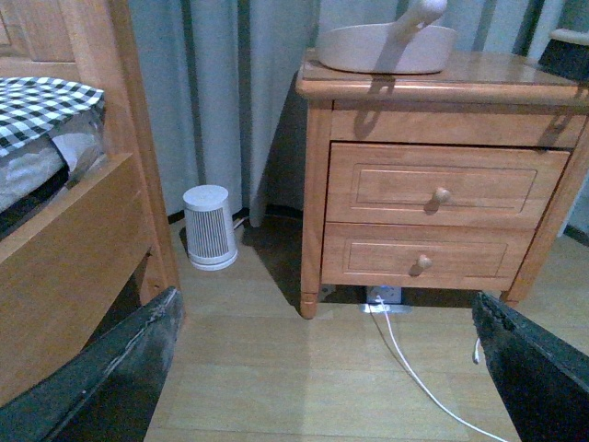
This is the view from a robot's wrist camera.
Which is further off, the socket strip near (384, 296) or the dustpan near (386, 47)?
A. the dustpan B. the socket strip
B
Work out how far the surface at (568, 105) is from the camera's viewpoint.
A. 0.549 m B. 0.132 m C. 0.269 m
A
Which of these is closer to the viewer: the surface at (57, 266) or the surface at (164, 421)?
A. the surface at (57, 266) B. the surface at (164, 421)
A
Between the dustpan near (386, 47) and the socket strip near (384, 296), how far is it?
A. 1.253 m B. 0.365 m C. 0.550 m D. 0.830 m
C
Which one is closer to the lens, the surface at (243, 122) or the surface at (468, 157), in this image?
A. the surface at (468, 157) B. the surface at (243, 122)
A
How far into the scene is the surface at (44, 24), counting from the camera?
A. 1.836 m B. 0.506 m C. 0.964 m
B
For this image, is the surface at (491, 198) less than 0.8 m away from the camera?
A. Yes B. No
A
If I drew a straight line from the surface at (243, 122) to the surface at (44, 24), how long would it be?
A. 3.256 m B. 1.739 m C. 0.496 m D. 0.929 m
C
